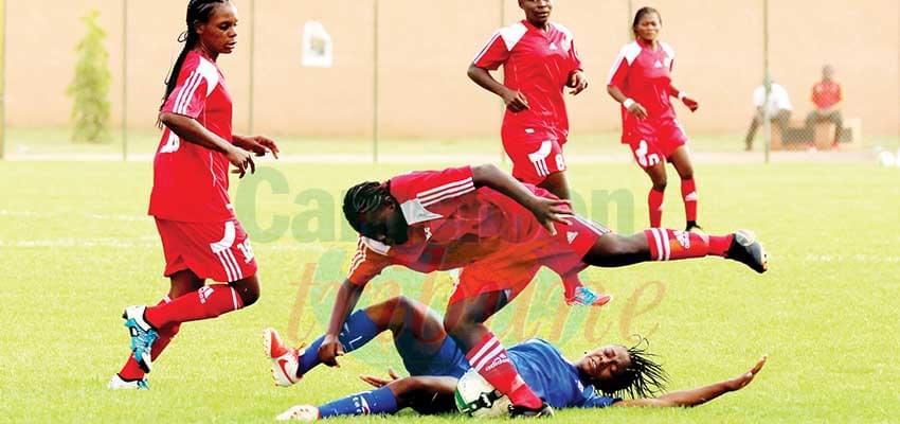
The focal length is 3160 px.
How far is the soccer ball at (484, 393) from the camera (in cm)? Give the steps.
Endpoints: (454, 401), (509, 401)
Physical span ≈ 21.4 cm
Apparent span = 509 - 454 = 55 px
Depth = focal length * physical span / apparent span = 3160 * 21.4 / 55 = 1229.5 cm
